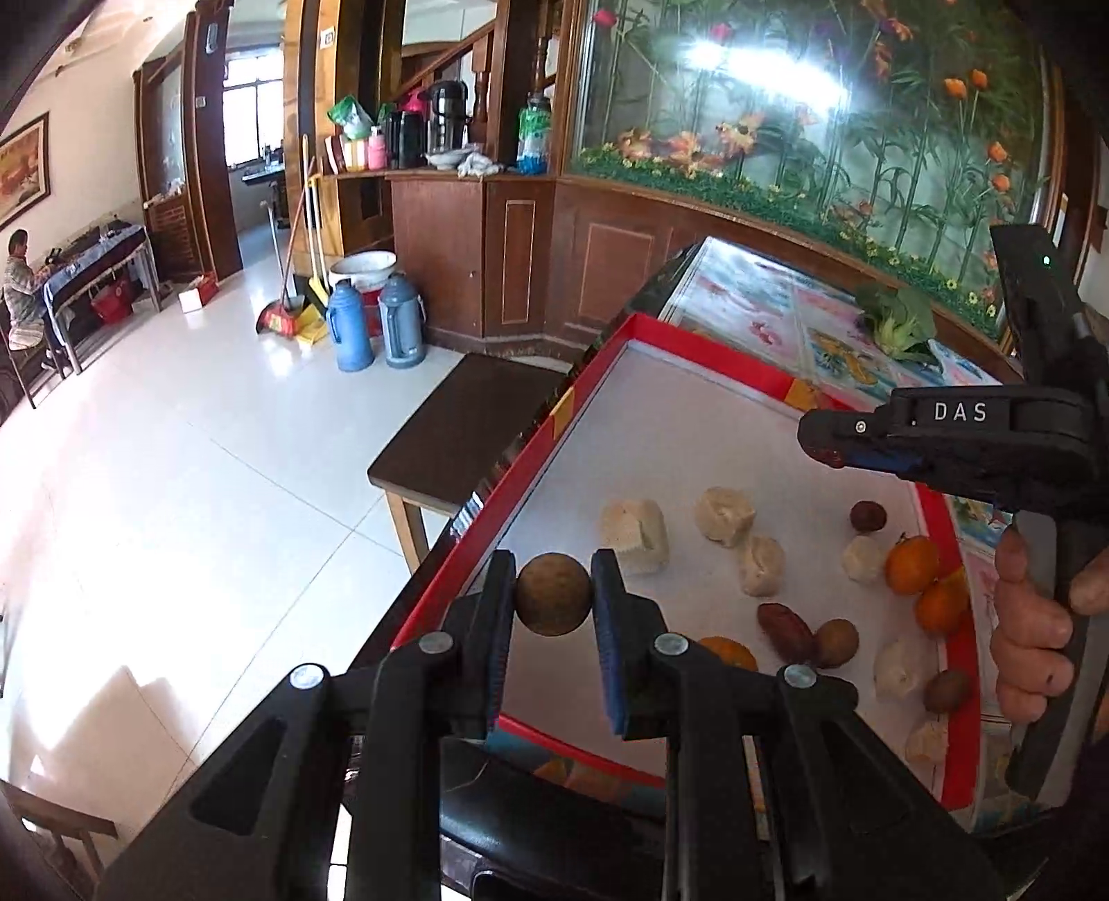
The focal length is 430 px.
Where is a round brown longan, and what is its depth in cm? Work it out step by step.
Position in the image: (553, 593)
Endpoints: (554, 552), (554, 637)
Size in the image = 637 − 552 = 85 px
True size ≈ 2.2 cm
Depth = focal length × true size ÷ size in the image = 430 × 2.2 ÷ 85 = 11.1 cm
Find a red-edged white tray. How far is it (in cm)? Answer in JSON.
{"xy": [694, 444], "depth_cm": 22.3}
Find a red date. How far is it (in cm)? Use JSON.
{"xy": [784, 631], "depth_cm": 13.6}
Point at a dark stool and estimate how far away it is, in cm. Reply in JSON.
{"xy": [465, 430], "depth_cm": 60.5}
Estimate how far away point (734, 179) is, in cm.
101.8
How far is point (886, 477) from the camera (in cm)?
23.1
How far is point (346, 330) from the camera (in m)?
1.347
